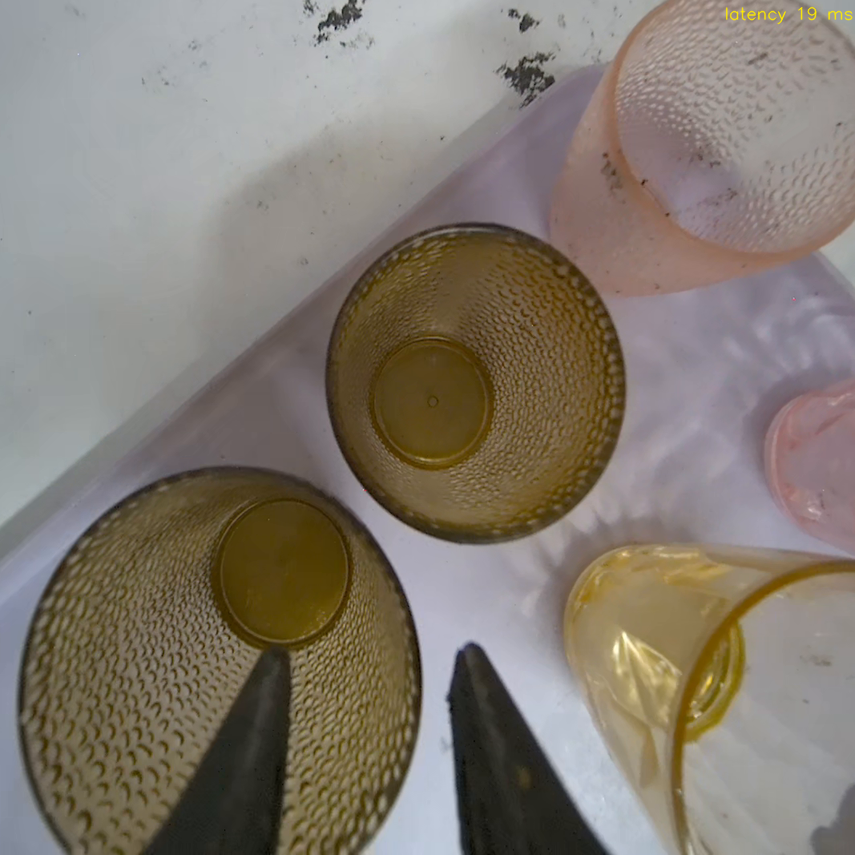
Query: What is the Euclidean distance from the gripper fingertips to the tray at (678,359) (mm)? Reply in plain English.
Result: Close to 177 mm.
